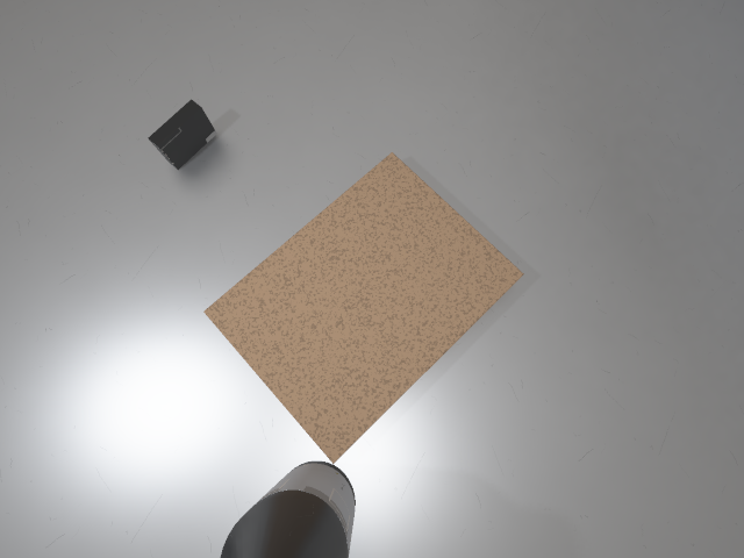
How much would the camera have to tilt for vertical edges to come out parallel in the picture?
75°.
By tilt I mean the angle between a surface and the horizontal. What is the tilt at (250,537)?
63°.
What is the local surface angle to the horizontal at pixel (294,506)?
63°.
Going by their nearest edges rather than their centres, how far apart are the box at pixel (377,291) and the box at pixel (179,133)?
14 cm.
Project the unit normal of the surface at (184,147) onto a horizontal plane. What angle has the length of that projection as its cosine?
0°.
